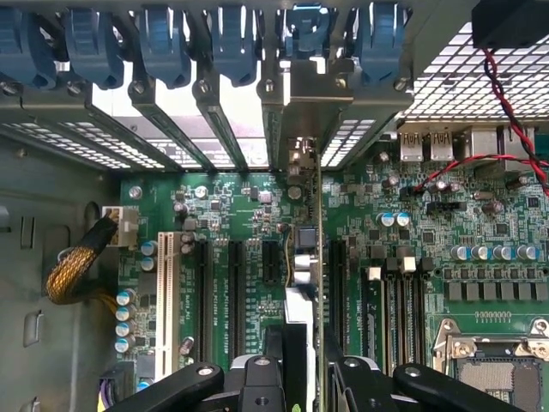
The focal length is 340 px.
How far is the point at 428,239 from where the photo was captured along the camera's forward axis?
0.209 m

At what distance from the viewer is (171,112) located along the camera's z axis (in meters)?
0.116

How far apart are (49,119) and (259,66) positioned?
0.076 m

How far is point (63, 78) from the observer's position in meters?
0.104

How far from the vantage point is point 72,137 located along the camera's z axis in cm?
13.7

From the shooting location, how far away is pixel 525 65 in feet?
0.398

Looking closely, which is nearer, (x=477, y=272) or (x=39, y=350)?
(x=39, y=350)

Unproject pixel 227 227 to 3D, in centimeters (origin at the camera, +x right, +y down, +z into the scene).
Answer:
(-2.9, 1.1, 21.2)

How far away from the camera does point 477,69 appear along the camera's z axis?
124mm

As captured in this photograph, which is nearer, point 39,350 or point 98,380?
point 39,350

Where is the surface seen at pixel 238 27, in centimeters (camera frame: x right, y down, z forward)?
(-0.9, -4.7, 8.7)

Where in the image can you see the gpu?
[318,258]

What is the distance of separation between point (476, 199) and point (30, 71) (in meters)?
0.231

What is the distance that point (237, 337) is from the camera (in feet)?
0.677

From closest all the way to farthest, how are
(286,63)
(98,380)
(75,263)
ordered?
(286,63) < (75,263) < (98,380)

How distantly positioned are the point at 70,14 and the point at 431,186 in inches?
7.71

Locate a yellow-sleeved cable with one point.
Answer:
[77,267]

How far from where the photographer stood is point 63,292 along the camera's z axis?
145mm

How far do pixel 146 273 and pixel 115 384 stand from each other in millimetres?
62
